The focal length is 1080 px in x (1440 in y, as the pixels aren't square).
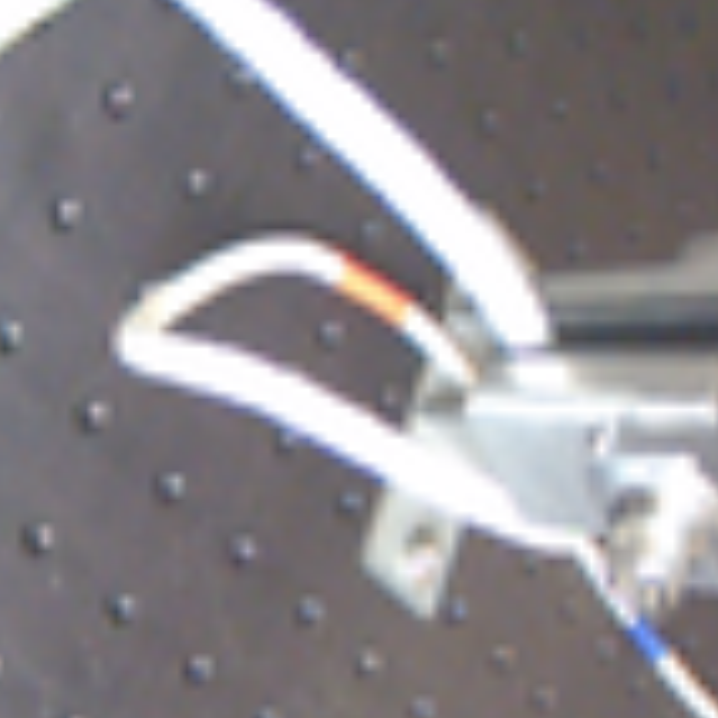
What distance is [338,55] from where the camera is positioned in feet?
0.927

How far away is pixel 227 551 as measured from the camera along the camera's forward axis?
261 mm

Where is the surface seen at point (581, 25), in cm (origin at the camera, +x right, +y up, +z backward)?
(7.4, 8.3, -34.7)

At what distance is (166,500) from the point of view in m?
0.249

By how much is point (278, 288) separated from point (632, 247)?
0.497 feet

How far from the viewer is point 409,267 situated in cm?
30.0

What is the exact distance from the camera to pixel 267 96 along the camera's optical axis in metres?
0.267

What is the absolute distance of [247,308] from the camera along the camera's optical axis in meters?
0.264

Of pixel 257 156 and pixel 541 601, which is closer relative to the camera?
pixel 257 156

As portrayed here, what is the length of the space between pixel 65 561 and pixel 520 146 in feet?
0.564

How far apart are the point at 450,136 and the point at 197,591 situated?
0.124m

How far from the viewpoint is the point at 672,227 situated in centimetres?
38.3

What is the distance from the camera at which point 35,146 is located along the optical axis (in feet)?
0.746

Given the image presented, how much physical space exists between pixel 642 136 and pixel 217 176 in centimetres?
17.6

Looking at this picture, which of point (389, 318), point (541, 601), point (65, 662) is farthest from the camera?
point (541, 601)

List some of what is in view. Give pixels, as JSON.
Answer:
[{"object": "cable", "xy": [237, 267]}]

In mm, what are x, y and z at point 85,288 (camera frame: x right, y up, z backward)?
(-61, 12, -236)

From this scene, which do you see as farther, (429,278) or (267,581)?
(429,278)
